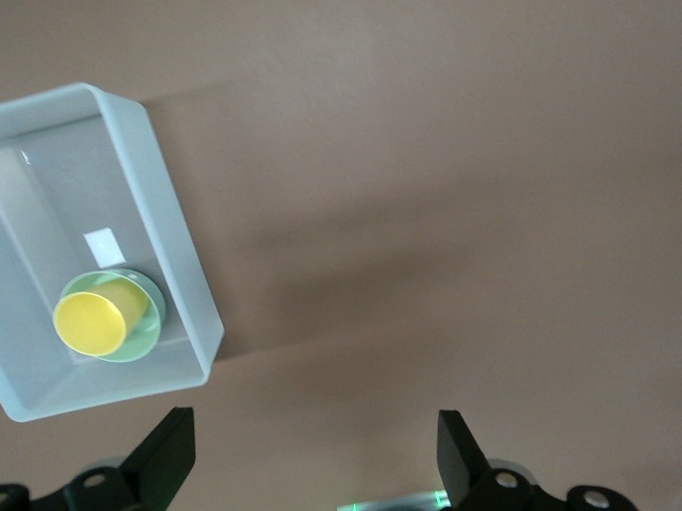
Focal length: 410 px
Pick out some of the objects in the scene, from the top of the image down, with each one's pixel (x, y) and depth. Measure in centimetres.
light blue plastic bin: [85, 185]; 49.0 cm
yellow cup: [96, 320]; 45.0 cm
light green bowl: [143, 338]; 51.0 cm

